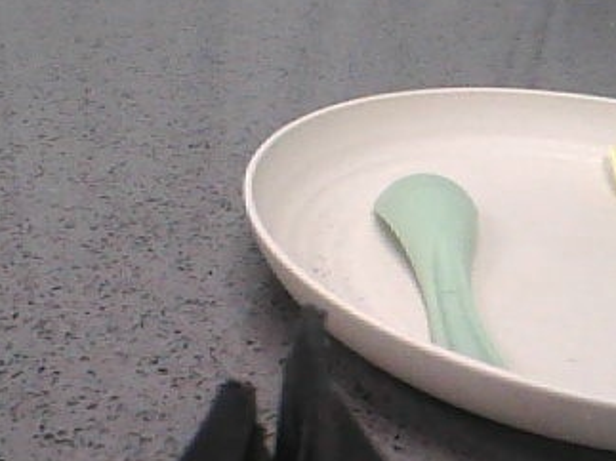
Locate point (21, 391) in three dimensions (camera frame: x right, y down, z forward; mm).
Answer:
(-75, 42, 245)

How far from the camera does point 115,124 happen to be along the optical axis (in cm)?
42.9

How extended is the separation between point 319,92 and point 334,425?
1.318 ft

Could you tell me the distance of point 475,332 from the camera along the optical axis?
0.897 ft

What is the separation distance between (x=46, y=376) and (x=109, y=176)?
13.9cm

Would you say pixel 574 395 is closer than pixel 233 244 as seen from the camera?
Yes

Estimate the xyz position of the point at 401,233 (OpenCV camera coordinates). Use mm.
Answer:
(32, 1, 318)

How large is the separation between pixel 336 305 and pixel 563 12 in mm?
518

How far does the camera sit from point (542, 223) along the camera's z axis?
0.352 m

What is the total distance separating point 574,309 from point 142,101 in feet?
0.813

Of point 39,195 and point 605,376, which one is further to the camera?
point 39,195

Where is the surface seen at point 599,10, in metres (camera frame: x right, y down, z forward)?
(0.218, -0.165, 0.709)

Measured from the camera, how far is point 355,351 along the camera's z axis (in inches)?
10.01

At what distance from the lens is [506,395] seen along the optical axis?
21.8 cm

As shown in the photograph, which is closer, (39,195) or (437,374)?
(437,374)

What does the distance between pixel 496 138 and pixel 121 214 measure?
6.43 inches

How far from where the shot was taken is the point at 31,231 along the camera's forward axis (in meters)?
0.327

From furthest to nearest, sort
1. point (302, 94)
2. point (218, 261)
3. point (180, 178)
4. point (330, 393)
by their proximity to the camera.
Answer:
point (302, 94)
point (180, 178)
point (218, 261)
point (330, 393)

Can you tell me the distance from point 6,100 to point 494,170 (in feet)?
0.766

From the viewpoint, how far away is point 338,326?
0.821 feet

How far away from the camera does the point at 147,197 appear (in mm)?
360

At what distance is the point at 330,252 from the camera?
12.66 inches

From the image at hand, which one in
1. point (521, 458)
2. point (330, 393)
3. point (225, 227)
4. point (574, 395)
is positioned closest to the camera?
point (330, 393)
